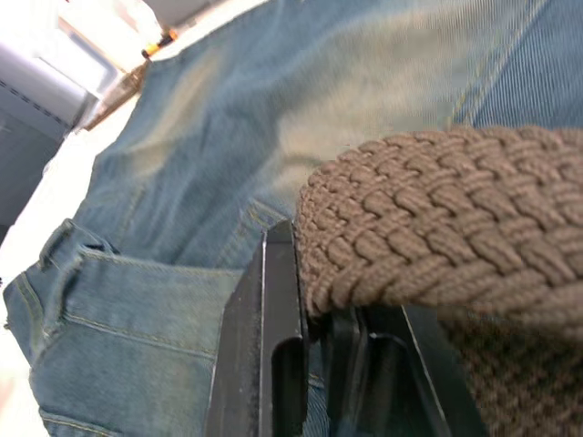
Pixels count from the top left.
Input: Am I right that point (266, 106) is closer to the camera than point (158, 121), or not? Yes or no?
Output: Yes.
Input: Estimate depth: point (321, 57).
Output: 20.0 cm.
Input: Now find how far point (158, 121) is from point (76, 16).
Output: 42.8 cm.
